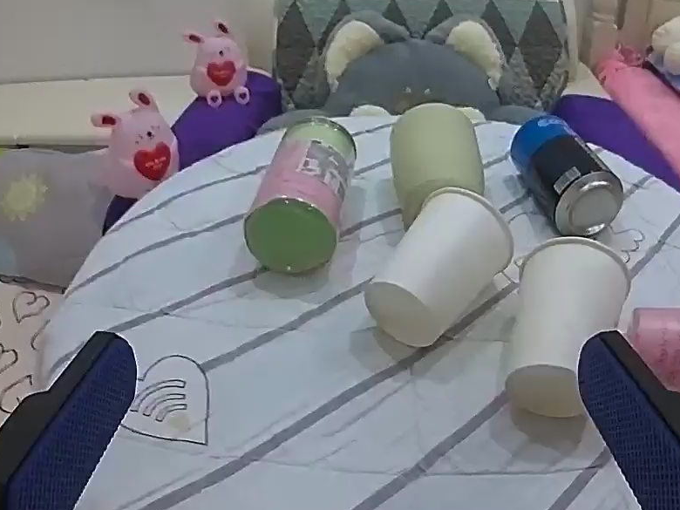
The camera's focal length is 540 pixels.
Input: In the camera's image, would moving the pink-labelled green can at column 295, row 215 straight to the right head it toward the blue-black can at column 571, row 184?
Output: Yes.
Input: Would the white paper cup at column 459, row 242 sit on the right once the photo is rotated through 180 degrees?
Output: No.
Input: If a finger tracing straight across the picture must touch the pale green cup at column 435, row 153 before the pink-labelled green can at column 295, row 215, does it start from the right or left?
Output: Right.
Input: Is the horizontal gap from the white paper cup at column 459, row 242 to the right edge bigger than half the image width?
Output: No.
